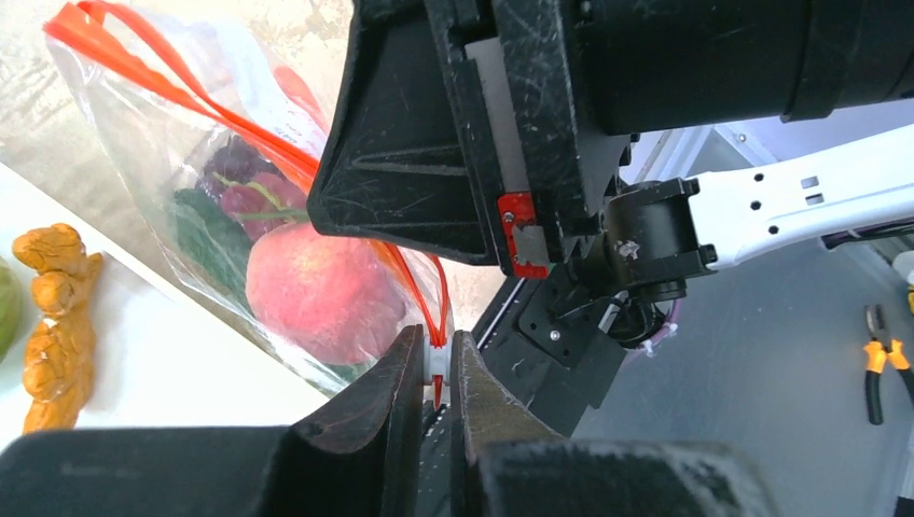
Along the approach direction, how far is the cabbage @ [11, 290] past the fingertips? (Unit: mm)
91 millimetres.
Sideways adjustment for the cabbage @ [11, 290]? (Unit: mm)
264 millimetres to the left, approximately.
